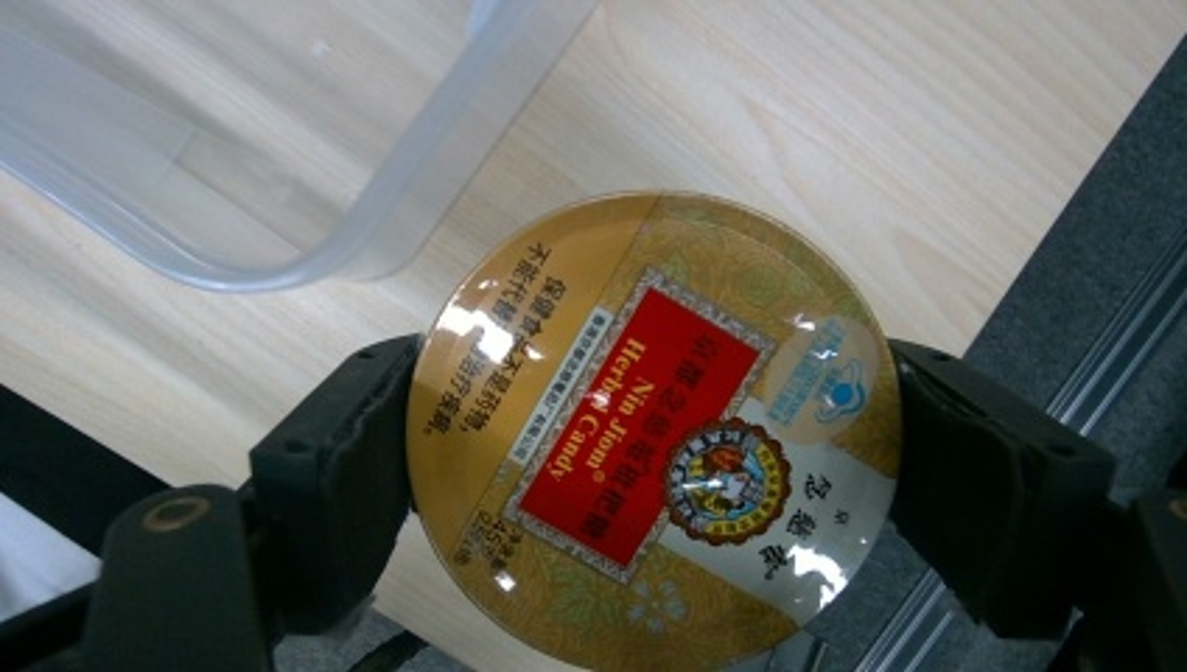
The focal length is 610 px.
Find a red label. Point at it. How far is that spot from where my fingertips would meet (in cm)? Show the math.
Where the fingertips would meet: at (640, 371), depth ≈ 11.2 cm
Red label: at (678, 362), depth ≈ 7.2 cm
Ahead = object depth − fingertip depth = 7.2 − 11.2 = -4.0 cm
Right of the fingertips ≈ 0.1 cm
Down from the fingertips ≈ -0.3 cm
Distance = √(ahead² + right² + down²) = √((-4.0)² + 0.1² + (-0.3)²) = 4.0 cm
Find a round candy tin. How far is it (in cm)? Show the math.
Location: (653, 413)
Edge pixels: (410, 431), (900, 431)
Size in pixels = 900 − 410 = 490 px
Physical size ≈ 6.0 cm
Distance from the camera = focal length × physical size / size in pixels = 610 × 6.0 / 490 = 7.5 cm
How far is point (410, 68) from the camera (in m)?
0.23
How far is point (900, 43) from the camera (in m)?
0.25
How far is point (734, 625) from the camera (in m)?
0.07
